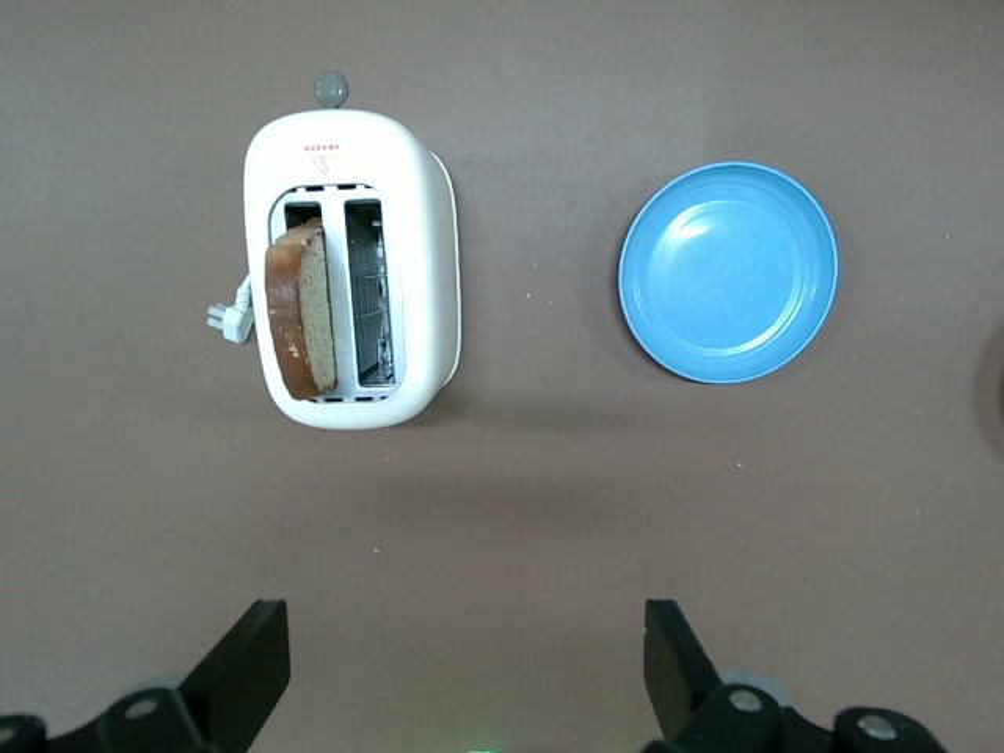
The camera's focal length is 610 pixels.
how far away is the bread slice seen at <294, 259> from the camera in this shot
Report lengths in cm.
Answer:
About 35.6 centimetres.
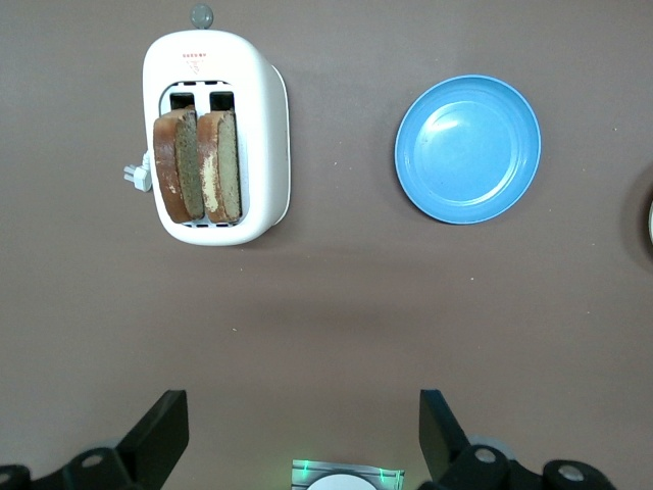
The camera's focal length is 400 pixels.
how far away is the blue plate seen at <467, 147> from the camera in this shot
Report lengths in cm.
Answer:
About 55.1 centimetres.
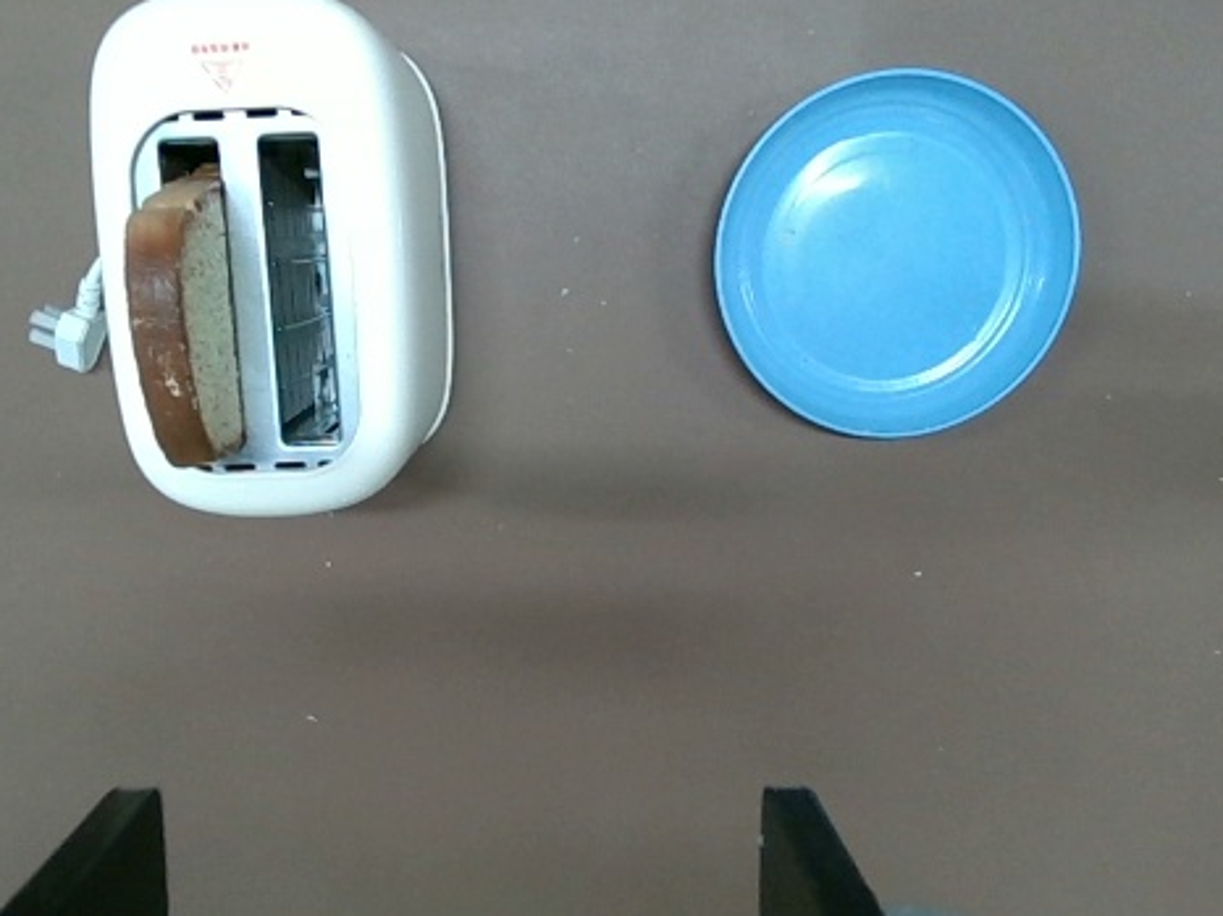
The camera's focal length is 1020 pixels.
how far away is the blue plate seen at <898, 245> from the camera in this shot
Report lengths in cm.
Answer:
About 56.5 centimetres.
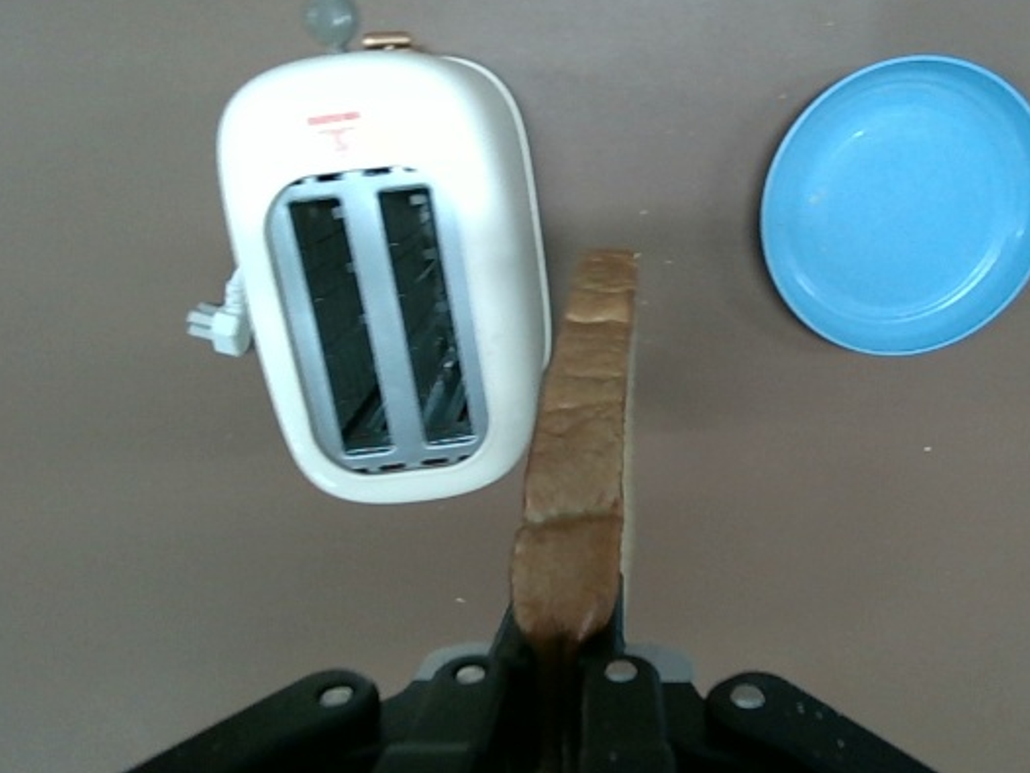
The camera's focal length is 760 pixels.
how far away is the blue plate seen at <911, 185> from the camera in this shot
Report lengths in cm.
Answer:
About 51.2 centimetres.
